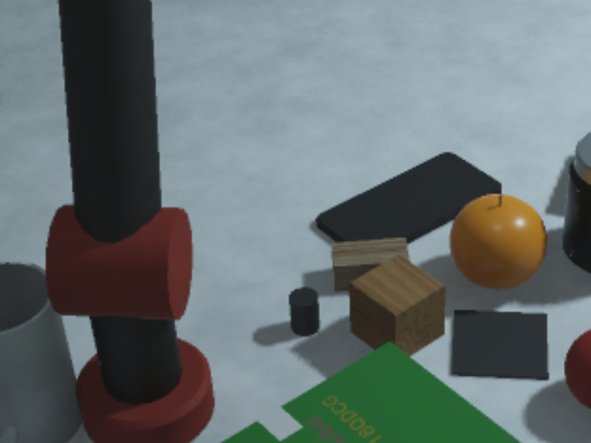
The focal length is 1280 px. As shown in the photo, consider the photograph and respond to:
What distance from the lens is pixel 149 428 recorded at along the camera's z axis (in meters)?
0.842

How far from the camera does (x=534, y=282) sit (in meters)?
0.985

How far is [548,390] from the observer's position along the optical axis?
891mm

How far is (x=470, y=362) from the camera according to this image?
915 mm

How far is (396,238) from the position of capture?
997mm

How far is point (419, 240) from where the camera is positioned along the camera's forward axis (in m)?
1.034

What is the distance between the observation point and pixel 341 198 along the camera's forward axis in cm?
108.6

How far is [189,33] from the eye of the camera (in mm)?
1330

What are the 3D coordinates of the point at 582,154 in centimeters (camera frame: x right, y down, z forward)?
(21.3, -4.9, 95.0)
